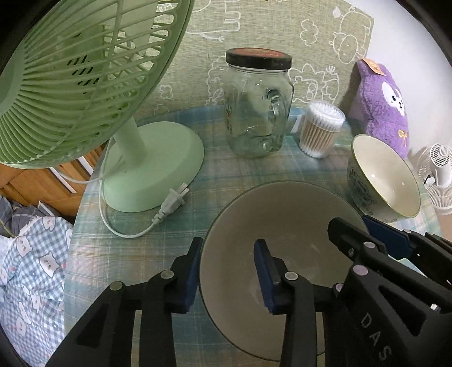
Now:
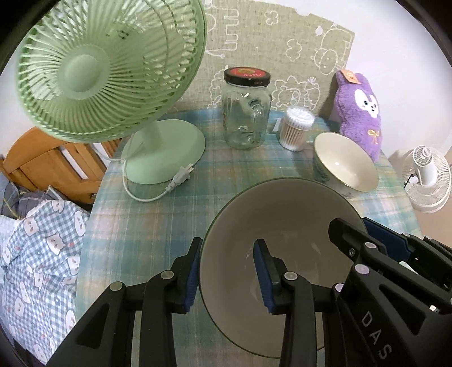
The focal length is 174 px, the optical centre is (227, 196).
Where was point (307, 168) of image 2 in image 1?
[334, 180]
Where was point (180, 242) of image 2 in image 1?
hidden
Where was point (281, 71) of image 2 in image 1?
[295, 58]
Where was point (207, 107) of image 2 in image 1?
[204, 105]
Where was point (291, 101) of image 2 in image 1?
[307, 94]
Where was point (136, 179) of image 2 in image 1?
[115, 205]
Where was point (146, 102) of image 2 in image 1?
[93, 99]
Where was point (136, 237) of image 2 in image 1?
hidden
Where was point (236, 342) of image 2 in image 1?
on the gripper
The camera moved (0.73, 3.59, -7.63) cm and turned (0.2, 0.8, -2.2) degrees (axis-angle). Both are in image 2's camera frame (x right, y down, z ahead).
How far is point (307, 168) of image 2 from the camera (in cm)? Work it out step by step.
Same point in image 1: (334, 180)
Lens distortion: too large to triangulate
Depth ≈ 29.2 cm
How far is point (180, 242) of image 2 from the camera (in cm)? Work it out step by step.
Same point in image 1: hidden, so can't triangulate
Depth ≈ 21.8 cm
